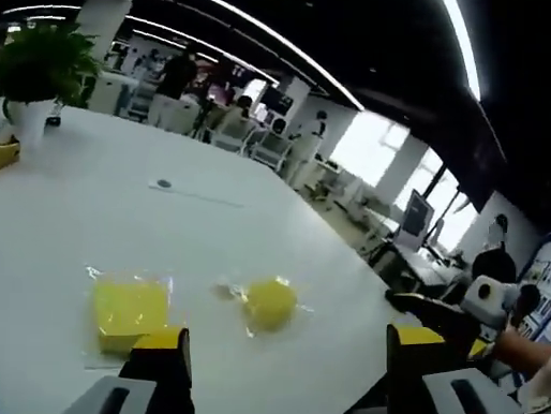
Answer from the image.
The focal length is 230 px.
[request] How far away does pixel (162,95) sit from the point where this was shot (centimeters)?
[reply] Approx. 234 centimetres
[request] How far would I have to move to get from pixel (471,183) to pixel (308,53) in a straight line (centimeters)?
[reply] Approx. 440 centimetres
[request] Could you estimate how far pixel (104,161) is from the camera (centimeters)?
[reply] Approx. 47 centimetres
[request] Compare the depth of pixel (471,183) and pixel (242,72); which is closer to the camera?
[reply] Pixel (471,183)
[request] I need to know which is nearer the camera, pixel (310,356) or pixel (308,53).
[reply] Pixel (310,356)
